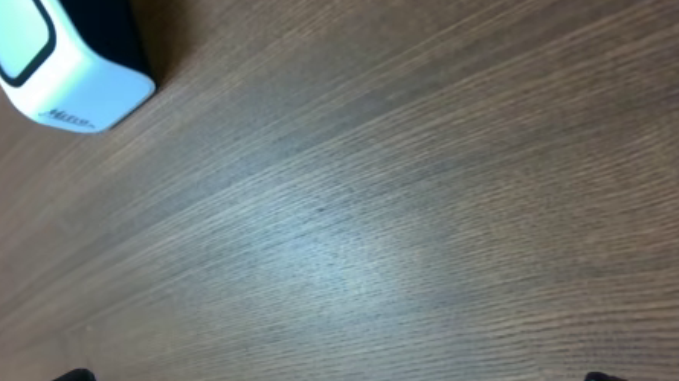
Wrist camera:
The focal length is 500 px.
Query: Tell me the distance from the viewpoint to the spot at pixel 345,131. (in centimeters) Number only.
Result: 26.4
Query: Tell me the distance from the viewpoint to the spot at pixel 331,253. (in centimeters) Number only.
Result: 27.1
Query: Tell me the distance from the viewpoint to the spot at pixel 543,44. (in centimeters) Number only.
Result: 21.0
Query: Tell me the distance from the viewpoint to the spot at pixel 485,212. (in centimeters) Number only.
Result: 22.5
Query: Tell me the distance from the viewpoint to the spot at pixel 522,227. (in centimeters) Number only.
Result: 21.6
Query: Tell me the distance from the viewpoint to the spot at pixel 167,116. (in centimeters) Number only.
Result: 34.2
